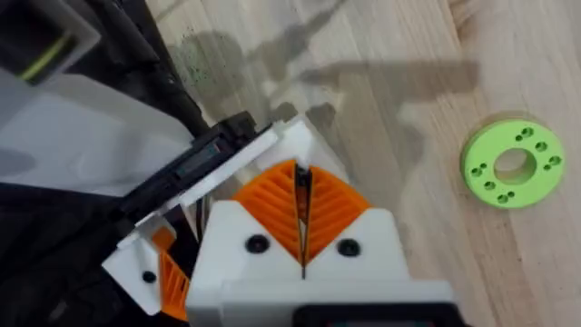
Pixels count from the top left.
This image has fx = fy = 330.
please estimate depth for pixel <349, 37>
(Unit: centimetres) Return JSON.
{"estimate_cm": 33.9}
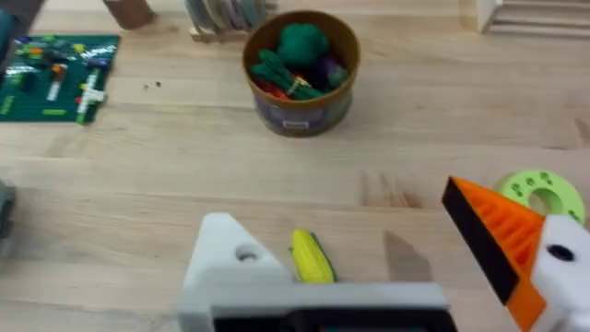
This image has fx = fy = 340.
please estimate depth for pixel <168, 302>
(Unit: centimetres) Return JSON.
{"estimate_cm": 38.4}
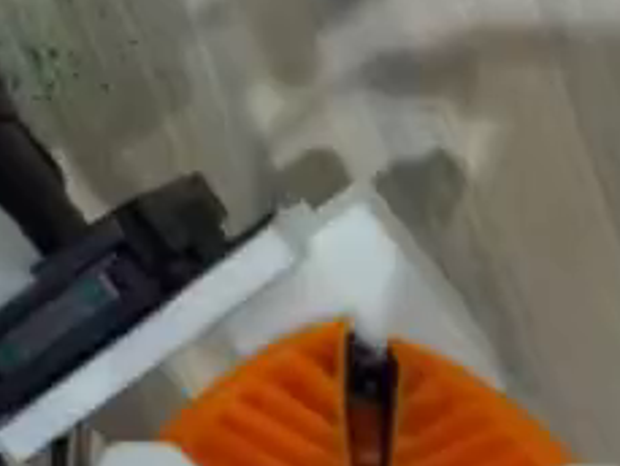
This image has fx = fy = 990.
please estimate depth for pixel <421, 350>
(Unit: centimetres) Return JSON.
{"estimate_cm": 18.5}
